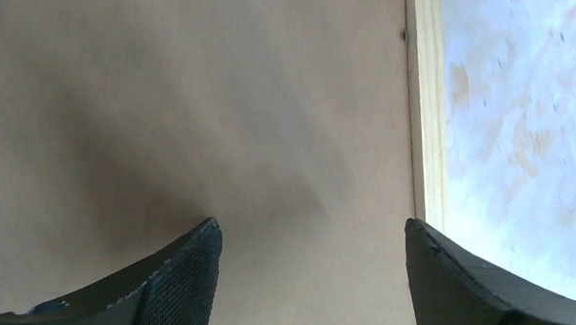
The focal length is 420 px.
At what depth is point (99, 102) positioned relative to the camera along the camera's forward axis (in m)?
0.132

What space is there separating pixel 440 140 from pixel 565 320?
160 millimetres

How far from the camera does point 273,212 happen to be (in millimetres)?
167

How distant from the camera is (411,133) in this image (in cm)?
19.6

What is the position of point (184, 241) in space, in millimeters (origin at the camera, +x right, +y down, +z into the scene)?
(-29, 22, 118)

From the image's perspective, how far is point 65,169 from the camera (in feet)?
0.434

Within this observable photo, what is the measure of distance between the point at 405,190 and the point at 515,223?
0.104 metres

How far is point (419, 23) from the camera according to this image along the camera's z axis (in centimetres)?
18.6

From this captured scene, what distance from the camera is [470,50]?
0.208 meters

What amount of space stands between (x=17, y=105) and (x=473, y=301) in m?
0.131

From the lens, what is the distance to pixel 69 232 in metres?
0.136

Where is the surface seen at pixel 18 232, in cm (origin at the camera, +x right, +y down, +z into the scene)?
(-8.2, 2.1, 13.0)

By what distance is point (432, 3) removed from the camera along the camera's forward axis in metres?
0.192

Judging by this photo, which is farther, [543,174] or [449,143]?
[543,174]

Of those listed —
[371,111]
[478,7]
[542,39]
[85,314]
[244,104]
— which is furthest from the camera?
[542,39]

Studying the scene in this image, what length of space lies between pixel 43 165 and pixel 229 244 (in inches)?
2.68

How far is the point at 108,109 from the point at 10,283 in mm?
62

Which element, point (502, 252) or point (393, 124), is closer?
point (393, 124)

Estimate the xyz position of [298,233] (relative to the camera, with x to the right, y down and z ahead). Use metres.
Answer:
(0.004, 0.030, 0.174)

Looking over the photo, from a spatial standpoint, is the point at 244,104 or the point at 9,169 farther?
the point at 244,104

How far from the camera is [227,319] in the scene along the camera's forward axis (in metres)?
0.167

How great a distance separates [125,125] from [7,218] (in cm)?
4.4

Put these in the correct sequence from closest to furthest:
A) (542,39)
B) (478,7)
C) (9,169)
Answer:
1. (9,169)
2. (478,7)
3. (542,39)
